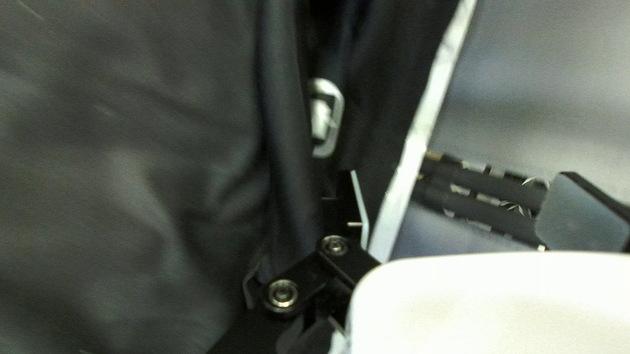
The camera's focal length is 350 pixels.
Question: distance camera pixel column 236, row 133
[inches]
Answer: 7.4 inches from the camera.

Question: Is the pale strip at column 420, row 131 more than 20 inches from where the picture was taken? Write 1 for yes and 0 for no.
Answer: 0

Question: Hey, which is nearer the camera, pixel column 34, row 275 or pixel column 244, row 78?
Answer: I'd say pixel column 34, row 275.

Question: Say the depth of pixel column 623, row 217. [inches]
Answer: About 4.4 inches from the camera.

